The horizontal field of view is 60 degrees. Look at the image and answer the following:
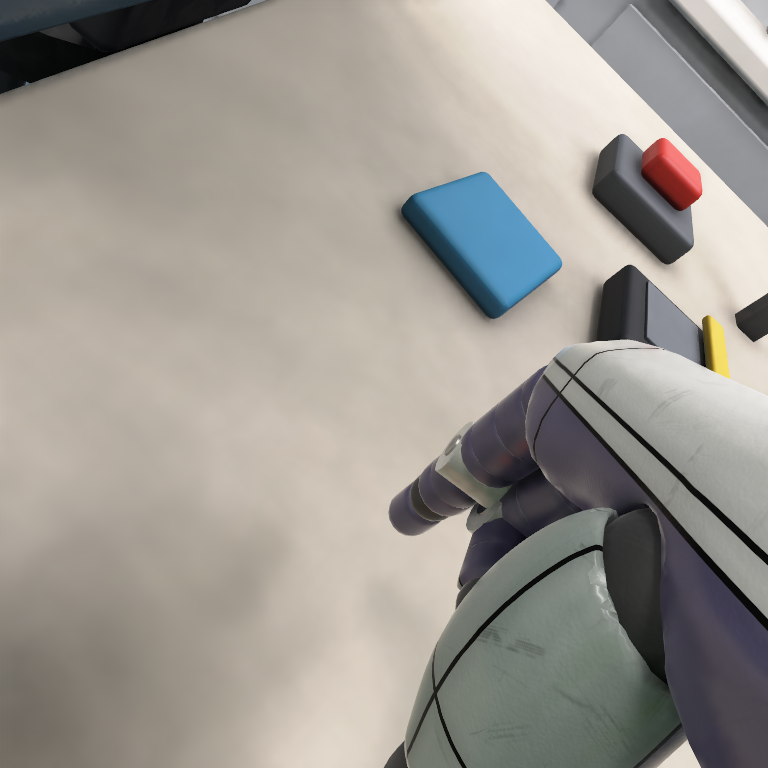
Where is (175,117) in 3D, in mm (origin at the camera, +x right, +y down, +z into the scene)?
(-102, -131, 327)

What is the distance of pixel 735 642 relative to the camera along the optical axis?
0.059 meters

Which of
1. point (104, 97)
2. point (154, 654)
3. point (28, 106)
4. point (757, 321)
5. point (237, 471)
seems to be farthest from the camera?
point (757, 321)

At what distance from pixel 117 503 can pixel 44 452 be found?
2.7cm

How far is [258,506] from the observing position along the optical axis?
0.238 metres

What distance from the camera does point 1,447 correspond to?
0.197 m

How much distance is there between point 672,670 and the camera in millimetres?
68

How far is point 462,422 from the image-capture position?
0.334 meters

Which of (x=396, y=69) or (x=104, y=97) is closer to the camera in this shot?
(x=104, y=97)

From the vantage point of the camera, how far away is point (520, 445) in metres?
0.143

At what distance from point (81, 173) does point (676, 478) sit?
0.268 metres

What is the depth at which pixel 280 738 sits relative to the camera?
0.658 ft

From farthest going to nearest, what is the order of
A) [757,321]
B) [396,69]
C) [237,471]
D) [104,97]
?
[757,321]
[396,69]
[104,97]
[237,471]

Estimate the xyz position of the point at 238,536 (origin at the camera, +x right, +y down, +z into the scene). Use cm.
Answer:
(-5.0, 5.2, 22.8)

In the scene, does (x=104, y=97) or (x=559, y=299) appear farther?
(x=559, y=299)

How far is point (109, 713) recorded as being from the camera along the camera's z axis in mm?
178

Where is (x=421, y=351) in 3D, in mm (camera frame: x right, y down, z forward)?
(19, -17, 345)

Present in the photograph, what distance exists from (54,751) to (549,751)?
144 millimetres

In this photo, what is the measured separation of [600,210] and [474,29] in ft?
0.798

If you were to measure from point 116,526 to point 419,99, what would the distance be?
1.383 ft

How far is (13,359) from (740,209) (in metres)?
1.068

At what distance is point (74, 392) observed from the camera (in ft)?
0.722

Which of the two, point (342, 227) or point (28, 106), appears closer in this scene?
point (28, 106)
